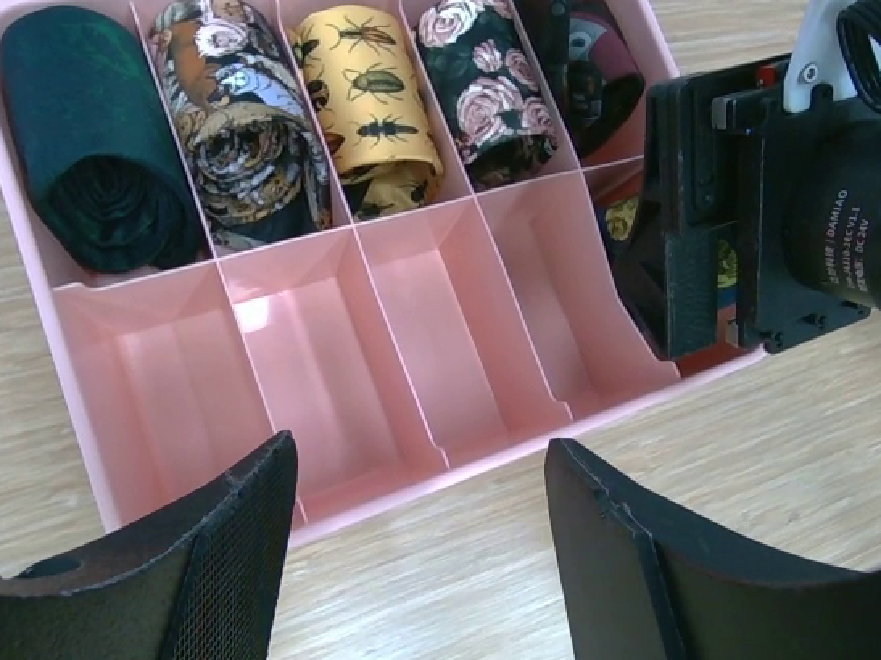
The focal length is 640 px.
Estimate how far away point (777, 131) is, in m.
0.191
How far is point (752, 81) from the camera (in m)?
0.202
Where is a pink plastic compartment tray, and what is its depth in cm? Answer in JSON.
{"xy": [446, 335], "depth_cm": 34.9}
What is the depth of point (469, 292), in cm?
33.7
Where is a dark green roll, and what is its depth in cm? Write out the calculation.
Location: (89, 124)
Endpoints: (22, 165), (167, 119)
Size in pixels = √((167 - 22)² + (165 - 119)²) = 152 px
Real size ≈ 5.7 cm
Distance from the camera = focal length × real size / size in pixels = 640 × 5.7 / 152 = 24.0 cm
